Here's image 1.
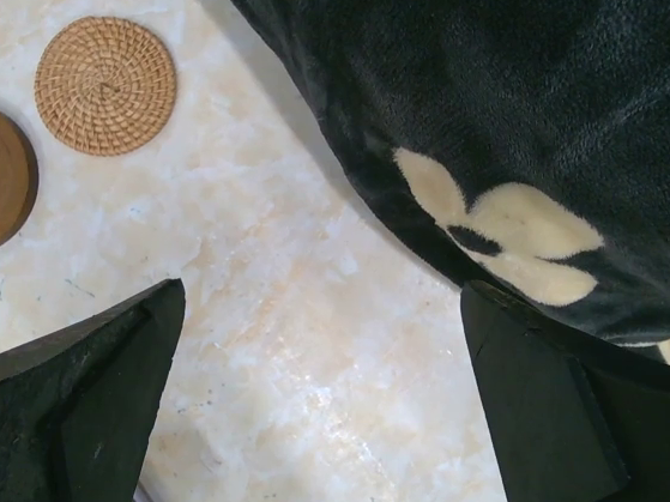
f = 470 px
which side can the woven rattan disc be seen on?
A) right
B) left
B
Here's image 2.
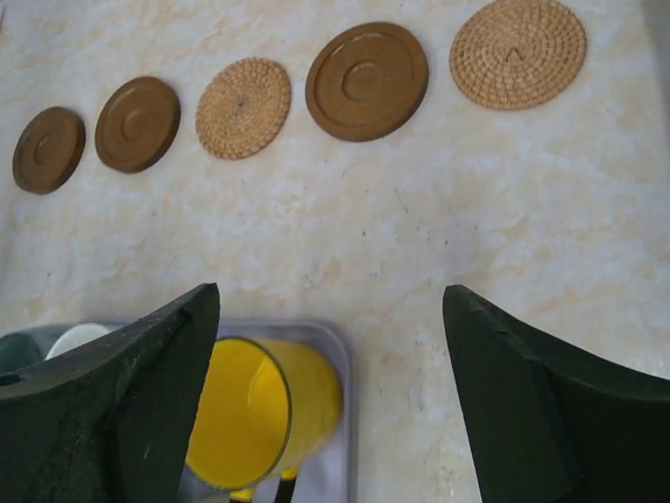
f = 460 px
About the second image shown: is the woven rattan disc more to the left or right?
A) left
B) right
B
